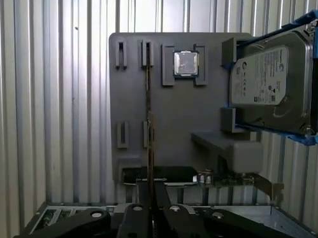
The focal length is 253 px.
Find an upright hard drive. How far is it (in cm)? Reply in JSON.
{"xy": [272, 83], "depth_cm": 26.5}
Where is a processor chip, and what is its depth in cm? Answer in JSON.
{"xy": [186, 63], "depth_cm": 34.5}
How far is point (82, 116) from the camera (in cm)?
36.2
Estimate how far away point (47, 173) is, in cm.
36.7
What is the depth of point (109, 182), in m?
0.374
